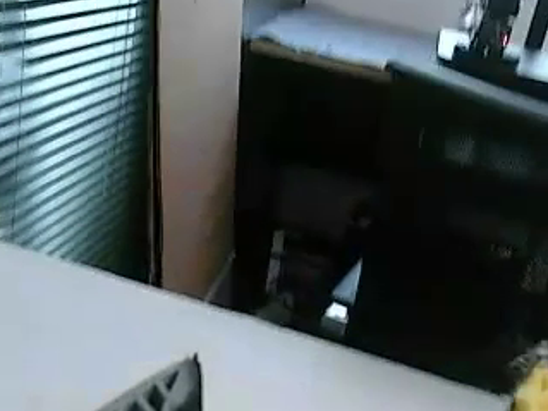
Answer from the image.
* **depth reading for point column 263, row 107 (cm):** 165.7
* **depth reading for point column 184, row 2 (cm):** 125.9
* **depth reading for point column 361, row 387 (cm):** 54.9
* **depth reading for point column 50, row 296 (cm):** 60.8
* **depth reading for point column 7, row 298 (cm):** 59.7
